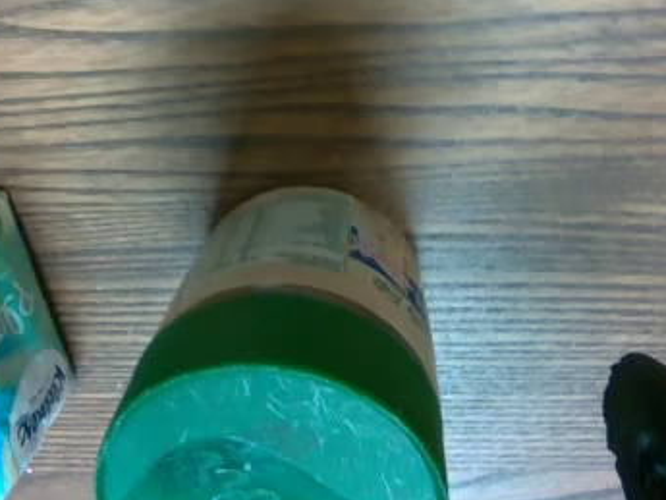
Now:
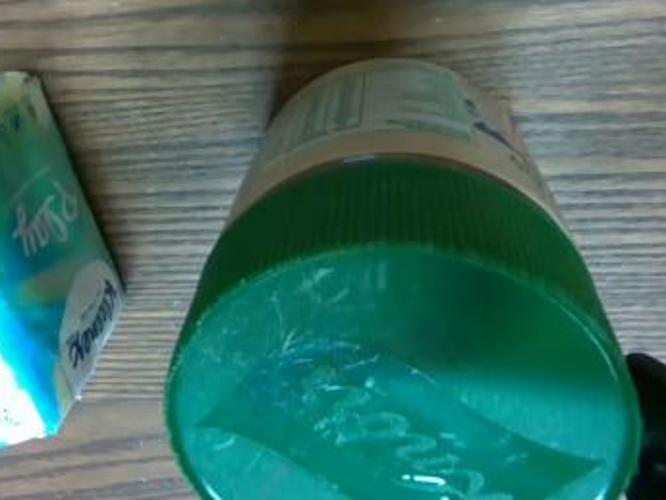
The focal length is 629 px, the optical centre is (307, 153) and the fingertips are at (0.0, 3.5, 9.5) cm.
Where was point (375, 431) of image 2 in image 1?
out of view
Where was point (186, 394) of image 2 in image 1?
[111, 475]
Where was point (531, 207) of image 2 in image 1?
[381, 328]
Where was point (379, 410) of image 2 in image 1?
[257, 487]
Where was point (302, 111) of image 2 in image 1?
[224, 234]
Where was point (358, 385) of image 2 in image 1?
[239, 468]
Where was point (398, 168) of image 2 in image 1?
[270, 298]
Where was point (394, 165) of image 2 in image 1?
[268, 295]
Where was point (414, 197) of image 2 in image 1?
[281, 324]
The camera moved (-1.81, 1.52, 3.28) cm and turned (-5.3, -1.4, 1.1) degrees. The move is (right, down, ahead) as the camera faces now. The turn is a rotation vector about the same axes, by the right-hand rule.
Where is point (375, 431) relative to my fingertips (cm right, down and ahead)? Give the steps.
Same point in image 1: out of view, so can't triangulate
Estimated depth ~ 8.7 cm
Right of the camera = (x - centre x) * depth / focal length = (375 - 307) * 8.7 / 629 = 0.9 cm
Down from the camera = (y - centre y) * depth / focal length = (431 - 153) * 8.7 / 629 = 3.8 cm
Offset = (right, down, depth) - fingertips = (0.9, 3.8, 8.7) - (0.0, 3.5, 9.5) = (0.9, 0.3, -0.8) cm
Between the fingers? yes
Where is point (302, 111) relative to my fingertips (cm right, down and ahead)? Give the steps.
Same point in image 1: (224, 234)
Lens distortion: small
Without the rotation = (224, 234) rotated by (5.3, 1.4, -1.1) degrees = (241, 177)
Shift in y = 177 - 111 = 66 px
Pixels from centre = 177 - 153 = 24 px
Depth = (focal length * move down - pixels from centre * move ahead) / shift = (629 * 1.52 - 24 * 3.28) / 66 = (956.08 - 78.72) / 66 = 877.36 / 66 = 13.3 cm
Right of the camera = (x - centre x) * depth / focal length = (302 - 307) * 13.3 / 629 = -0.1 cm
Down from the camera = (y - centre y) * depth / focal length = (111 - 153) * 13.3 / 629 = -0.9 cm
Offset = (right, down, depth) - fingertips = (-0.1, -0.9, 13.3) - (0.0, 3.5, 9.5) = (-0.1, -4.4, 3.8) cm
Between the fingers? no
